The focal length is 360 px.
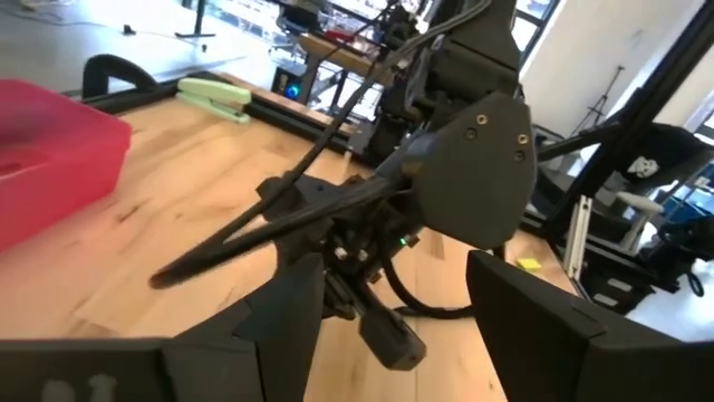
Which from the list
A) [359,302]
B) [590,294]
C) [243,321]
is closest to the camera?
[243,321]

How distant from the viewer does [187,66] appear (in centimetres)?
305.2

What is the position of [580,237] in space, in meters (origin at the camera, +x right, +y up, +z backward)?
(0.380, -0.057, -0.620)

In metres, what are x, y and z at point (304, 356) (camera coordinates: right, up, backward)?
(-0.013, -0.035, -0.084)

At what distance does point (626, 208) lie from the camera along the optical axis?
1.940 meters

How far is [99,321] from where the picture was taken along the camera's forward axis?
0.810 ft

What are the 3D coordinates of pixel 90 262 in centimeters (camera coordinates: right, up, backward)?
(-21.3, -4.6, -28.2)

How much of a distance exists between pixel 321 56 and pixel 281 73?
0.793 metres

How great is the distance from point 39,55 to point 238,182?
9.125ft

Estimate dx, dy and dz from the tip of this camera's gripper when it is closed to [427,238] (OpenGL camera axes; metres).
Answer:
(0.086, -0.029, -0.410)

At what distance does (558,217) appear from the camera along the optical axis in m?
0.666

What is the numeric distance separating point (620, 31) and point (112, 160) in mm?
4904

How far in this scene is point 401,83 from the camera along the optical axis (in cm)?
57.8

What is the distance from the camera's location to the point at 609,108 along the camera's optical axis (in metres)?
4.117

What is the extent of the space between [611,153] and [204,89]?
0.691 metres

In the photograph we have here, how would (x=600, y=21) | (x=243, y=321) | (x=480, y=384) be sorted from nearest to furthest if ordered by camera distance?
(x=243, y=321)
(x=480, y=384)
(x=600, y=21)

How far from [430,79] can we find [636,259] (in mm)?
730

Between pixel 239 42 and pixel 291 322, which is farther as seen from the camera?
pixel 239 42

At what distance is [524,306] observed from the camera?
0.074 m

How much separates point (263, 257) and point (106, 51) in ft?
10.491

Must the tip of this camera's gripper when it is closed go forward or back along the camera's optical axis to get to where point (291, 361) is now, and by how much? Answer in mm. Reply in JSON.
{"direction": "back", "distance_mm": 35}

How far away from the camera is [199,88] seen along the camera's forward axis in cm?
59.7

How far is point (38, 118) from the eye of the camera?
0.352m

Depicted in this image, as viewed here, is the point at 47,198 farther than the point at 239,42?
No

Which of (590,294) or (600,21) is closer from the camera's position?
(590,294)

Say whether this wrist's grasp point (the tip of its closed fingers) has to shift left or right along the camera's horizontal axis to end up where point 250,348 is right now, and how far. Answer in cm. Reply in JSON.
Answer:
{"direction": "left", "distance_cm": 2.7}

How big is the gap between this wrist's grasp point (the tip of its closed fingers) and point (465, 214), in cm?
7.8
